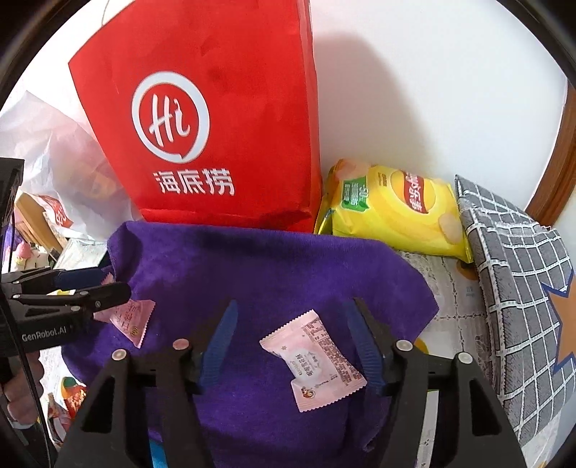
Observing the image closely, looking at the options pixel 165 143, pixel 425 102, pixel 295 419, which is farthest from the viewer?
pixel 425 102

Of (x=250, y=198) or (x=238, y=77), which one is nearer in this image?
(x=238, y=77)

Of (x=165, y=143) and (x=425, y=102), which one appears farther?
(x=425, y=102)

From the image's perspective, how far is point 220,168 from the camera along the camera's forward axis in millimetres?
166

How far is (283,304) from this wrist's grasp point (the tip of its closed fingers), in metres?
0.068

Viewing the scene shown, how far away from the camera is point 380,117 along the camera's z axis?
0.227 meters

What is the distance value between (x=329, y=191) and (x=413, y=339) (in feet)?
0.550

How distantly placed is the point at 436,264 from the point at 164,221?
32.2 cm

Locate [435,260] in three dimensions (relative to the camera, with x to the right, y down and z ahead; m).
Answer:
(0.160, 0.017, 0.212)

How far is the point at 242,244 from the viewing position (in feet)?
0.716

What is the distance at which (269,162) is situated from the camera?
0.508 ft

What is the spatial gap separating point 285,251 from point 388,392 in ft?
0.530

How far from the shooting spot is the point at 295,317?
0.185 meters

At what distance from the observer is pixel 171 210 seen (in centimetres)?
22.5

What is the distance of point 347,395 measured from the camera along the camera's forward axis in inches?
5.12

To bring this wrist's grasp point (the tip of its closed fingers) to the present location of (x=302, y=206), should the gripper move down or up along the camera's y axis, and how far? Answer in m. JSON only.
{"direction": "up", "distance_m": 0.069}

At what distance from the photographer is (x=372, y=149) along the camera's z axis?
26.1cm

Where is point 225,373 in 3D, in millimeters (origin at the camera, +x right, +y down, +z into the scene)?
(-56, 108, 157)

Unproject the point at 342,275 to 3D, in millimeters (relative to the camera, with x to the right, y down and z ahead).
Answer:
(45, 28, 198)

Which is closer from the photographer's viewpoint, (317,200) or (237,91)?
(237,91)

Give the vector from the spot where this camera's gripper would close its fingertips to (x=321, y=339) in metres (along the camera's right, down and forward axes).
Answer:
(0.021, 0.036, 0.030)

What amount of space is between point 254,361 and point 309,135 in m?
0.176

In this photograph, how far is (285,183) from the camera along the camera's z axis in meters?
0.167

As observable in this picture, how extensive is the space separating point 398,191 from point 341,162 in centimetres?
8.1

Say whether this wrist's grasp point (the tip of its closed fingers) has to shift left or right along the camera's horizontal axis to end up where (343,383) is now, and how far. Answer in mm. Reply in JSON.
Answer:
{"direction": "right", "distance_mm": 36}

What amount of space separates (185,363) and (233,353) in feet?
0.369

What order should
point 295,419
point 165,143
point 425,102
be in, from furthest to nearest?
point 425,102
point 165,143
point 295,419
